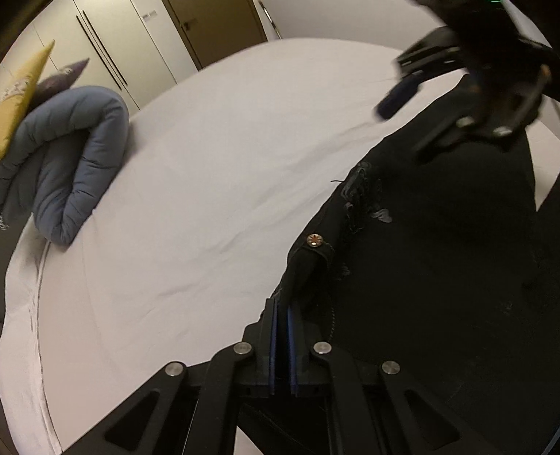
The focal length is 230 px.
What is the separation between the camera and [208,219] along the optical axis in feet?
0.909

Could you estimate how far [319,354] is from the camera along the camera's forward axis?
0.227 ft

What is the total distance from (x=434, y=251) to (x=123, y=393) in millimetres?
382

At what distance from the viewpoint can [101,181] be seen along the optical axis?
17.70 inches

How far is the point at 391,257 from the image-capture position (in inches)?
6.42

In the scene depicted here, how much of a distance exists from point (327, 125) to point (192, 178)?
0.229 metres

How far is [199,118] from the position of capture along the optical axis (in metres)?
0.487

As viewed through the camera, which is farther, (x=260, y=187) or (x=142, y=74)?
(x=142, y=74)

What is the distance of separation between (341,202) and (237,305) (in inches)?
5.30

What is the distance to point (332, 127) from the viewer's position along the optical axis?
30.9 cm

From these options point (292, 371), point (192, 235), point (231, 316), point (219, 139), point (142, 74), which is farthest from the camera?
point (142, 74)

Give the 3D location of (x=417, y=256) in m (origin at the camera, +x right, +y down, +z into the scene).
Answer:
(0.112, 0.022, 0.156)

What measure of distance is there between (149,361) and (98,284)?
203mm

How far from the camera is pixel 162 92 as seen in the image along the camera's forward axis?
169.2 cm

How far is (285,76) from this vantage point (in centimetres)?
49.8

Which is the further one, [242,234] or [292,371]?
[242,234]

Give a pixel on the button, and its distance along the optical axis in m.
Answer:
(314, 241), 0.129 m

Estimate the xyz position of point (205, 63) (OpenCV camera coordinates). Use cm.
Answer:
(-83.6, -187.5, 192.3)
